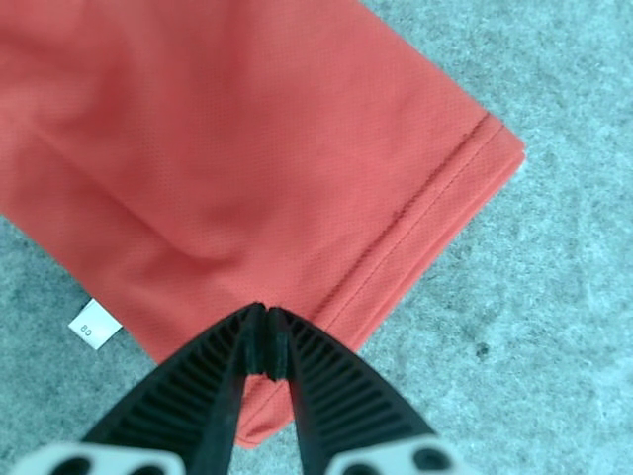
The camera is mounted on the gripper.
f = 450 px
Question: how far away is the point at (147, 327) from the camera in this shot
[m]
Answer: around 0.165 m

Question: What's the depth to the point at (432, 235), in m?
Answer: around 0.168 m

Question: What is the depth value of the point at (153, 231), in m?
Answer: around 0.168 m

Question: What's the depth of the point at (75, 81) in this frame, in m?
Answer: around 0.168 m

